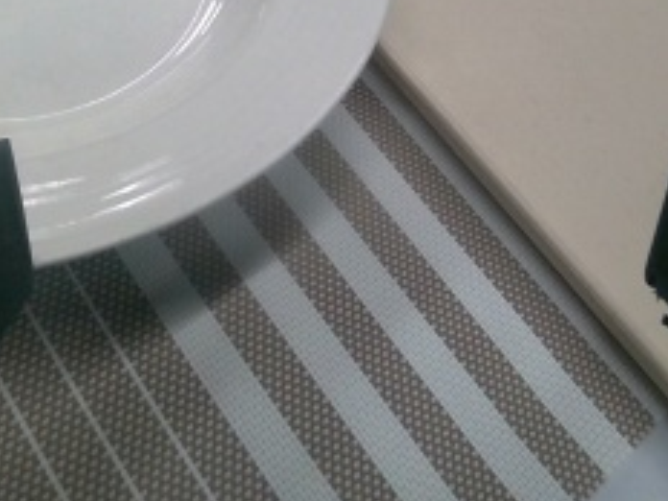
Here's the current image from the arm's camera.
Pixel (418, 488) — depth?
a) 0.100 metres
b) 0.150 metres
b) 0.150 metres
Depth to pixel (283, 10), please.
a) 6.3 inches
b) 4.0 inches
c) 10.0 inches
a) 6.3 inches
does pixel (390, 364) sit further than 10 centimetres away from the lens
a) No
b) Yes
b) Yes
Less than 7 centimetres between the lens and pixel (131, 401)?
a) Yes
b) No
b) No
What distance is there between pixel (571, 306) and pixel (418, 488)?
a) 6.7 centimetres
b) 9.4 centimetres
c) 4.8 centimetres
a) 6.7 centimetres
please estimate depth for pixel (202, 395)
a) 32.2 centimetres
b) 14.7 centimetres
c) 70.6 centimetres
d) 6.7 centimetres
b) 14.7 centimetres
